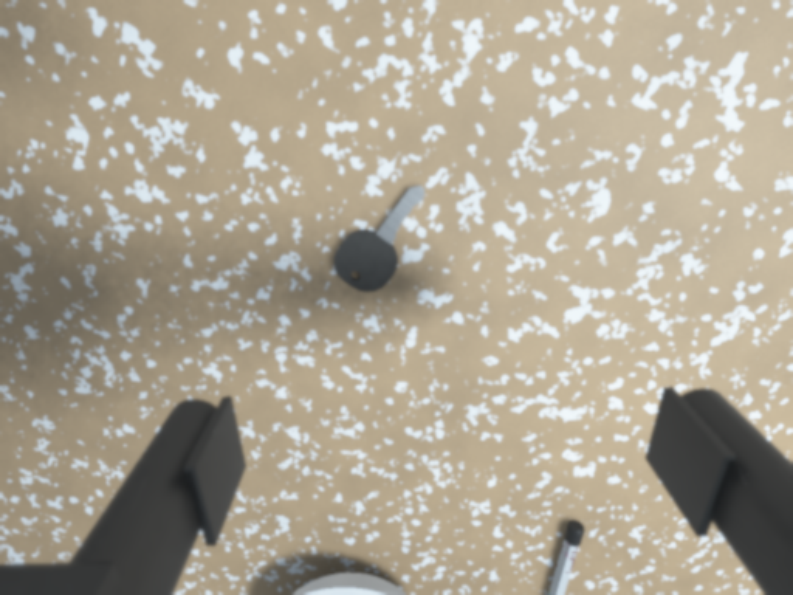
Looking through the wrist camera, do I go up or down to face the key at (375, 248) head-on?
up
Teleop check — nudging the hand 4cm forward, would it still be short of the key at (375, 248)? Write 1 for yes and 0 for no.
1
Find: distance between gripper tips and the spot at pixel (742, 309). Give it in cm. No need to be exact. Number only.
16
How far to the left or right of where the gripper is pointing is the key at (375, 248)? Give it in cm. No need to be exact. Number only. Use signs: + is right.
-2
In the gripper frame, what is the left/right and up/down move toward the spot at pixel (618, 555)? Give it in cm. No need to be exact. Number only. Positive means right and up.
[11, -16]
